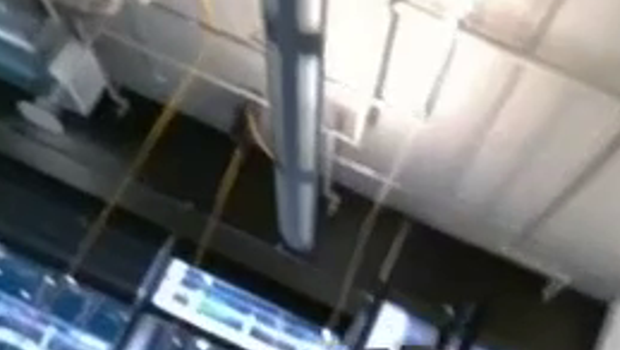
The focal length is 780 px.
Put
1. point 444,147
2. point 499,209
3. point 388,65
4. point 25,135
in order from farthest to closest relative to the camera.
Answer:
point 25,135, point 499,209, point 444,147, point 388,65

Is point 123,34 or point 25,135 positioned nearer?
point 123,34

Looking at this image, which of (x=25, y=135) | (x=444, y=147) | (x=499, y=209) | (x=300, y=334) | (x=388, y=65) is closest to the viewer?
(x=388, y=65)

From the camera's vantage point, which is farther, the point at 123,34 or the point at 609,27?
the point at 123,34

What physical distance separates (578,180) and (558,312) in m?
1.42

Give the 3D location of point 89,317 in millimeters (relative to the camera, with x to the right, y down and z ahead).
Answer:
(-1338, 872, 4681)

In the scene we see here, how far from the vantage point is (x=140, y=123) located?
5.12m

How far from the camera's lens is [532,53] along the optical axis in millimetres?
2972

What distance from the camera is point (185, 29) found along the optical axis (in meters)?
4.05

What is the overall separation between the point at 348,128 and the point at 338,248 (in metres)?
1.01

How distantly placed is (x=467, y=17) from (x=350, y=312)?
91.32 inches

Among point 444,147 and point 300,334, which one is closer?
point 444,147

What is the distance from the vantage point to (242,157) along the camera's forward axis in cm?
503.9

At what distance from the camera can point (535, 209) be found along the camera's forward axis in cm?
409.4

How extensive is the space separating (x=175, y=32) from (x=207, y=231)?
1337 millimetres

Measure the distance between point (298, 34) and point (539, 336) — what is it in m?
2.84

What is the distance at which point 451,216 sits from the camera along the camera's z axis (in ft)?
15.11

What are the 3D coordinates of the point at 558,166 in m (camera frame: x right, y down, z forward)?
(1.163, -0.034, 3.613)

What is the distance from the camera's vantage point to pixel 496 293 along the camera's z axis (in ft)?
15.75

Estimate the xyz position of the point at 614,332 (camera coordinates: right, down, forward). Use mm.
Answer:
(1923, 993, 4786)

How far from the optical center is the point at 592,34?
9.004 ft

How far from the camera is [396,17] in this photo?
3114 millimetres

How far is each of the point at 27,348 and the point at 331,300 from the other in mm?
1861
